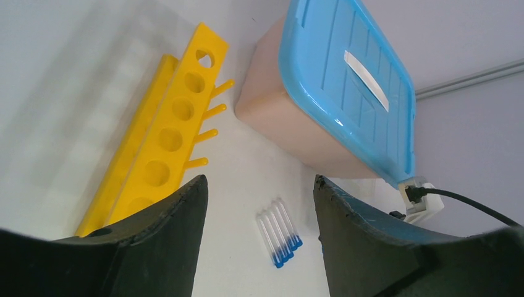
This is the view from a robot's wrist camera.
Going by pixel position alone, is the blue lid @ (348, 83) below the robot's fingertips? No.
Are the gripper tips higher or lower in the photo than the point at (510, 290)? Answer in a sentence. The gripper tips are higher in the photo.
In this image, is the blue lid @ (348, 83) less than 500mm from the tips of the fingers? yes
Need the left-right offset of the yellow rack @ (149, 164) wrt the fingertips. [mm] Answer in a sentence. Compared with the fingertips, the yellow rack @ (149, 164) sits off to the side by 90mm to the left.
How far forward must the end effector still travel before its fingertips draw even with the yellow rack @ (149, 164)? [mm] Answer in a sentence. For the fingertips to be even with the yellow rack @ (149, 164), the arm must advance 46mm.
